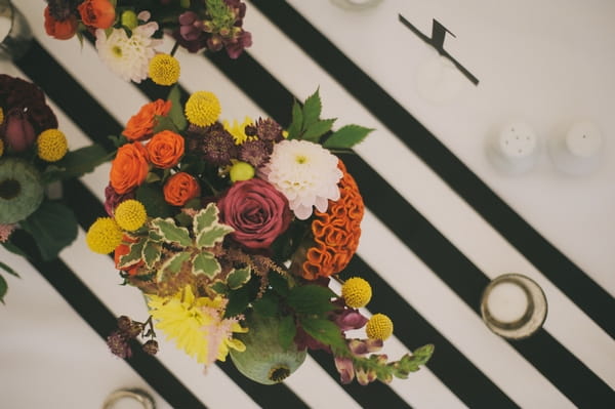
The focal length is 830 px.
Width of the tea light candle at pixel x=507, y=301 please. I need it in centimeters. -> It measures about 4.1cm.
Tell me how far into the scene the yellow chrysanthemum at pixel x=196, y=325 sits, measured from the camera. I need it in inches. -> Its depth is about 23.7in.
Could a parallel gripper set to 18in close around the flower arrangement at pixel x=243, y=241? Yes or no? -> yes
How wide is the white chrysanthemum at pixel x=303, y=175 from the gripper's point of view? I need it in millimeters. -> Maybe 59mm.
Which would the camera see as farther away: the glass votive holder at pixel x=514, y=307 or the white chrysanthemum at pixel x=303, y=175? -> The glass votive holder is further.
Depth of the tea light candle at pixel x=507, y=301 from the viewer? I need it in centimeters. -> The camera is 85.9cm from the tea light candle at pixel x=507, y=301.
